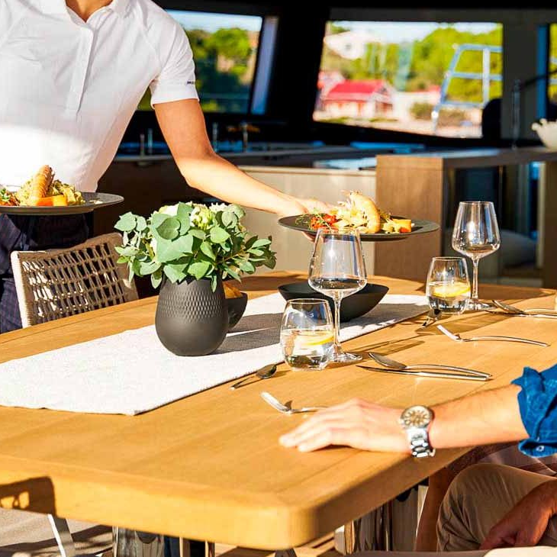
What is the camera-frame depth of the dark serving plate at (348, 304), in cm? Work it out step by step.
Opposite edges: (278, 290), (387, 293)
Actual span parallel to the image plane: about 22.0 cm
Span in the image = sqrt((387 - 278)^2 + (293 - 290)^2) = 109 px
Focal length: about 1210 px
Distance from the camera = focal length * actual span / span in the image = 1210 * 22.0 / 109 = 244.2 cm
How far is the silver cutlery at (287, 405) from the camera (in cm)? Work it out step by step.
Opposite edges: (260, 394), (317, 411)
Actual span parallel to the image plane: about 8.5 cm
Span in the image = sqrt((317 - 260)^2 + (411 - 394)^2) = 59 px
Distance from the camera = focal length * actual span / span in the image = 1210 * 8.5 / 59 = 174.3 cm
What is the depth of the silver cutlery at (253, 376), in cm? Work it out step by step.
Opposite edges: (230, 386), (277, 369)
Actual span parallel to the image plane: about 8.0 cm
Span in the image = sqrt((277 - 230)^2 + (386 - 369)^2) = 50 px
Distance from the camera = focal length * actual span / span in the image = 1210 * 8.0 / 50 = 193.6 cm
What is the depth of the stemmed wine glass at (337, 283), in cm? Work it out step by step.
Opposite edges: (344, 231), (332, 361)
Actual span parallel to the image plane: about 21.4 cm
Span in the image = sqrt((344 - 332)^2 + (361 - 231)^2) = 131 px
Distance from the camera = focal length * actual span / span in the image = 1210 * 21.4 / 131 = 197.7 cm
